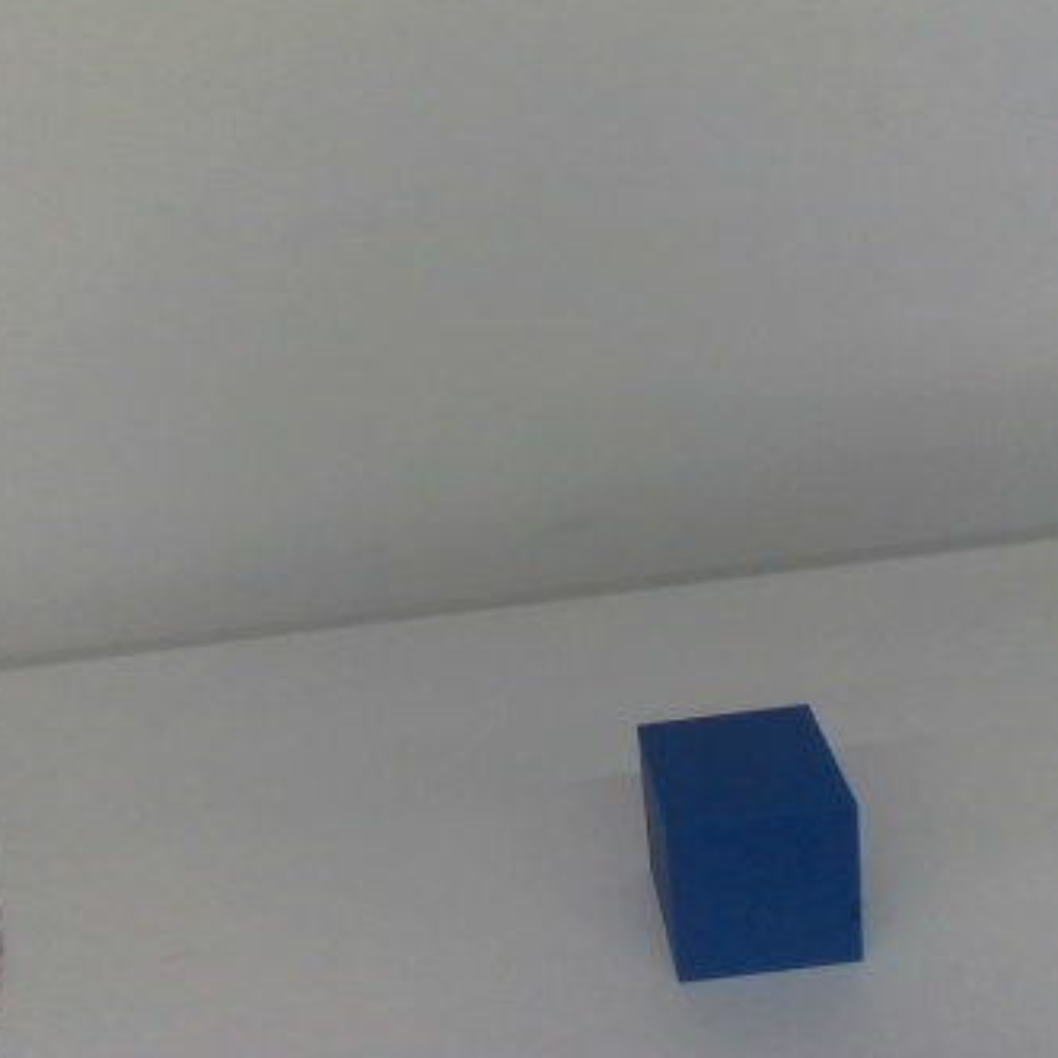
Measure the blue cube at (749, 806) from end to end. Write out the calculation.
Real size: about 6.8 cm
Edge pixels: (738, 716), (770, 969)
Size in the image = sqrt((770 - 738)^2 + (969 - 716)^2) = 255 px
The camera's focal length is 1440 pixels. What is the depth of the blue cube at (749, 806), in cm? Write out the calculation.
Depth = focal length * real size / size in the image = 1440 * 6.8 / 255 = 38.4 cm
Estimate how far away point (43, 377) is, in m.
0.596
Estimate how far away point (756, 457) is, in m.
0.630
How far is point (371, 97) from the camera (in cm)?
56.0
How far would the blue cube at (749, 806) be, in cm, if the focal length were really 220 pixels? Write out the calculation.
Depth = focal length * real size / size in the image = 220 * 6.8 / 255 = 5.9 cm
